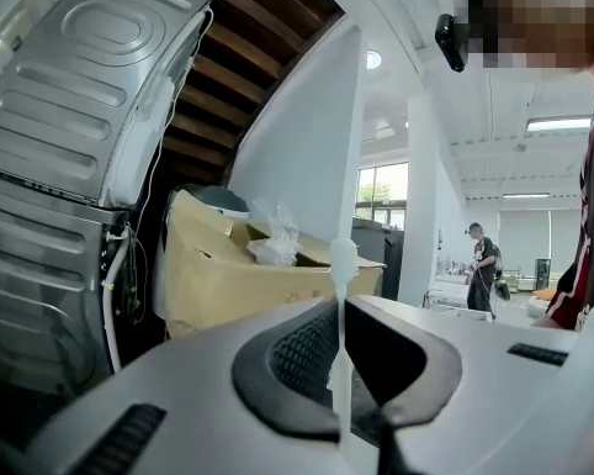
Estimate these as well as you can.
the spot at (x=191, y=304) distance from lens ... 33 centimeters
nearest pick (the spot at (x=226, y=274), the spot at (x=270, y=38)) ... the spot at (x=226, y=274)
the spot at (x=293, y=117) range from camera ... 127 centimeters
